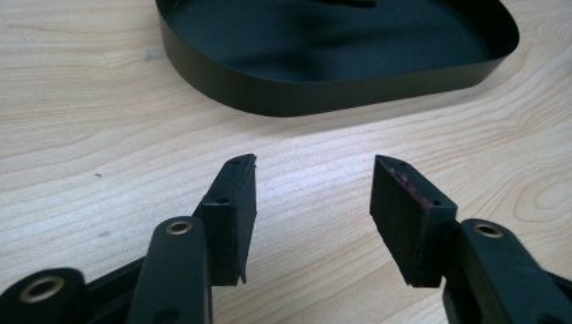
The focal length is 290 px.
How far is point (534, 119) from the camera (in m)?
0.24
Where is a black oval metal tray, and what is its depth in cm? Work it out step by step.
Pixel: (285, 57)
Edge pixels: (169, 58), (505, 58)
Size in the image = 505 − 169 = 336 px
Real size ≈ 24.0 cm
Depth = focal length × real size / size in the image = 290 × 24.0 / 336 = 20.7 cm
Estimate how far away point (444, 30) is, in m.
0.28
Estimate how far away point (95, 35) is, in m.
0.19
